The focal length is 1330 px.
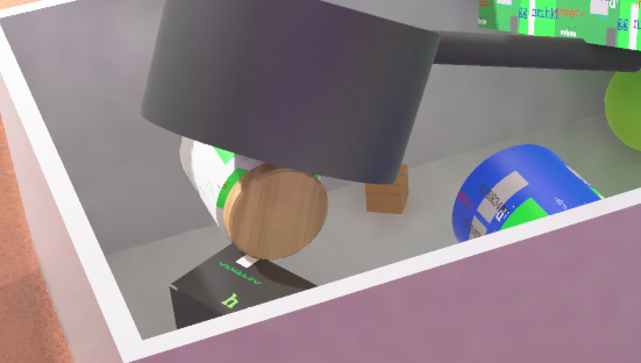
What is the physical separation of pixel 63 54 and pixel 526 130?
0.413 m

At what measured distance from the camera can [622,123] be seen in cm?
107.3

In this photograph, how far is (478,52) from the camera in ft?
2.831

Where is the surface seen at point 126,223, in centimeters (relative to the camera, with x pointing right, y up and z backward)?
(-15.1, -3.3, -103.7)

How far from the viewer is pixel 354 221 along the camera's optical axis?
1057 millimetres

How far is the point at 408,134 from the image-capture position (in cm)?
81.1

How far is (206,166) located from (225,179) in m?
0.032

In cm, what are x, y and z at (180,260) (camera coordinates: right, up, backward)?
(-10.8, -6.1, -103.2)

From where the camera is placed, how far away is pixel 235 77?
74.7cm

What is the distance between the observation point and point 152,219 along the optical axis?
3.425ft

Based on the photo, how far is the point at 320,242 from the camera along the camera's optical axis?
1037mm

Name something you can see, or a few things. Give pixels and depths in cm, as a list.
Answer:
- jar (256, 200): 87.4 cm
- cube (389, 194): 105.3 cm
- pot (317, 73): 74.4 cm

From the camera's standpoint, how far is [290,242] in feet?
2.956
